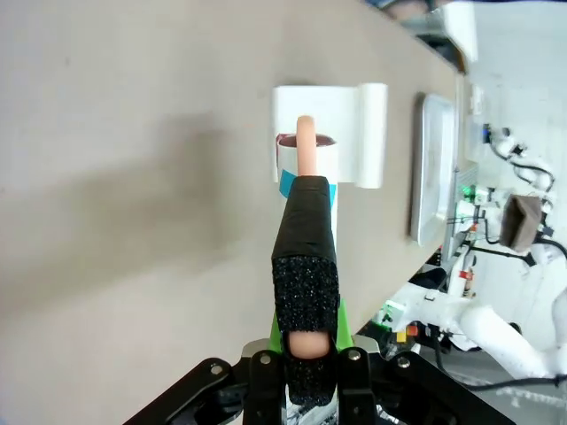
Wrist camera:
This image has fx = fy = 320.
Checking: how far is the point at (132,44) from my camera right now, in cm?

approx. 19.2 cm

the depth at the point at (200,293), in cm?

approx. 30.0 cm

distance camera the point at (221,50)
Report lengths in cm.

approx. 25.2 cm

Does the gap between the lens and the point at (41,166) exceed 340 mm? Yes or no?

no

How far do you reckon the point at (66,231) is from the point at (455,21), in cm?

approx. 123.5 cm

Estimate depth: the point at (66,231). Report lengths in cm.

approx. 19.1 cm

